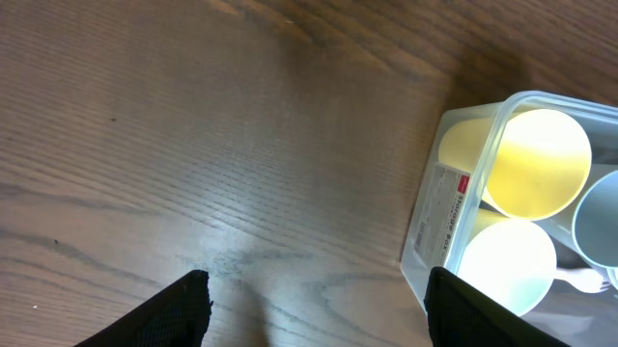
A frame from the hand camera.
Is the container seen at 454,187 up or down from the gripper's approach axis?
down
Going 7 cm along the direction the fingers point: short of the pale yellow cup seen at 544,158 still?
yes
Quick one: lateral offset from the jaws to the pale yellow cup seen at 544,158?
17.2 cm right
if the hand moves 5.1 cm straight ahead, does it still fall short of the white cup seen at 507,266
yes
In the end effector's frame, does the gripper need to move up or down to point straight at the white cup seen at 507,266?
down
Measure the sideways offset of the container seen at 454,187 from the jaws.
10.4 cm right
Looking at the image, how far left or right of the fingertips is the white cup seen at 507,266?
14.0 cm right
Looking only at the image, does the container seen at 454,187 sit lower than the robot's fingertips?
no
